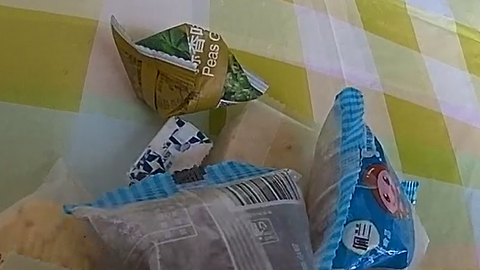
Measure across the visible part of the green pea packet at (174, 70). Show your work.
Real size ≈ 5.4 cm
Edges: (123, 66), (253, 77)
Size in the image = √((253 − 123)² + (77 − 66)²) = 130 px
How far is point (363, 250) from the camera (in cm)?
12.5
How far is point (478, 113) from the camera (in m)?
0.30
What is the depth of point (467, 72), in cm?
31.2
